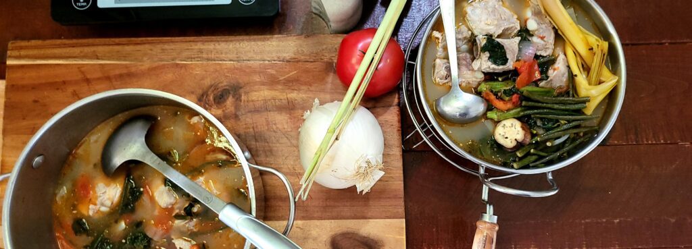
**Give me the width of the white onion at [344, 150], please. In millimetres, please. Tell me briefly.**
80 millimetres wide.

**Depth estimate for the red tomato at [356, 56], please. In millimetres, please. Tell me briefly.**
Approximately 555 millimetres.

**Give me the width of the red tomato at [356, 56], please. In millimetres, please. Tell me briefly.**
Roughly 65 millimetres.

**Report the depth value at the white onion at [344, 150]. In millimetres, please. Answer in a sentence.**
The camera is 550 millimetres from the white onion at [344, 150].

